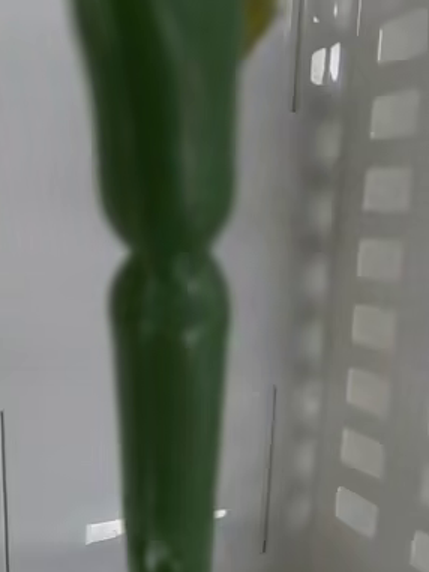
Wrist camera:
Checking: how far is the surface at [335, 270] from my camera right now? In centimeters, please. Round it. Say it as you would aloud.

twenty-four centimetres

How far away does the surface at [273, 341] sit from the point where this was shot? In centimeters, please. Round it. Say it as you would aloud.

twenty-three centimetres

How far is the surface at [351, 92] from me, looking through this camera? In centimeters, please. Round it. Say it as you would aloud.

twenty-three centimetres

